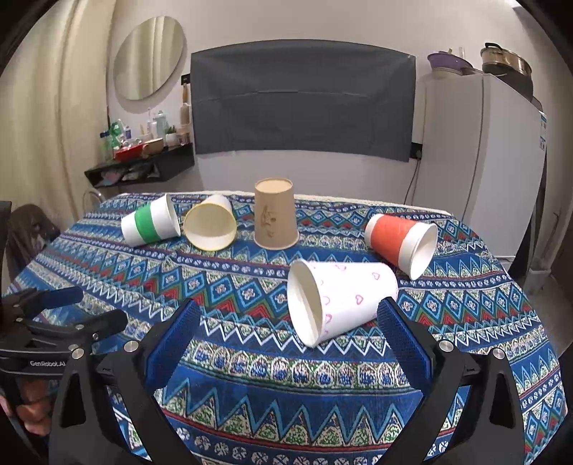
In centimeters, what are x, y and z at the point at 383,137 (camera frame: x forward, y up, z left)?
(94.5, 50.7, -49.1)

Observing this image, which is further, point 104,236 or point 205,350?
point 104,236

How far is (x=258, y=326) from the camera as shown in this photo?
203 mm

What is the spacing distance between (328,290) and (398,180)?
44.01 inches

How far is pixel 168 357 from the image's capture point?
0.229 ft

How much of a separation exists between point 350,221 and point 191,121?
1.07 meters

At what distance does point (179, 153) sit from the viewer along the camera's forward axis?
3.218ft

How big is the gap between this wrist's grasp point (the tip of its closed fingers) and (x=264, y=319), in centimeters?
9.6

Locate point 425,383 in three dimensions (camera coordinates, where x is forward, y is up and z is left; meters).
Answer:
(0.053, -0.051, -0.049)

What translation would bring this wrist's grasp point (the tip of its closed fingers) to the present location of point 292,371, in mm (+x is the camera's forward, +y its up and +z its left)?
(33, -76, -5)

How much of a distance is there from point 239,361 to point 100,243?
0.37 m

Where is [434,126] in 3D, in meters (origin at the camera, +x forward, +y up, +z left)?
(0.783, 0.539, -0.721)

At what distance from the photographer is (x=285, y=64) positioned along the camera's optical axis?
2.683ft

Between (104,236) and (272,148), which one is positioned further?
(272,148)

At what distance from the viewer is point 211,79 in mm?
877

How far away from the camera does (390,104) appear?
2.805ft

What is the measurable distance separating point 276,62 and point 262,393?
1.19 meters

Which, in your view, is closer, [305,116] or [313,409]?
[313,409]

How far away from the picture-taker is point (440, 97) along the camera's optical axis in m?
0.67

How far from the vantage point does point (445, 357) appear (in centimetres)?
5.5

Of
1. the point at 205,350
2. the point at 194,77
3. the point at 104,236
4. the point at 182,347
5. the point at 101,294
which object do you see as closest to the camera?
the point at 182,347

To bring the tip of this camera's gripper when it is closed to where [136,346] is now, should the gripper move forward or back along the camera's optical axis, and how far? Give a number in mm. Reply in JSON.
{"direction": "back", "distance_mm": 68}

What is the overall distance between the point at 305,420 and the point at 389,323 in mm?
106

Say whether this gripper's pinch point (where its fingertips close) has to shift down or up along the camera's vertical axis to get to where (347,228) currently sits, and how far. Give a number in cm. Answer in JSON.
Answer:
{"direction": "up", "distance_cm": 5.4}

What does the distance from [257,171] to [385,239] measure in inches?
37.77

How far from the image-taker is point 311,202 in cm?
46.8

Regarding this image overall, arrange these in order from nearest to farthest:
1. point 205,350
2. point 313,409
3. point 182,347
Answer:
point 182,347, point 313,409, point 205,350
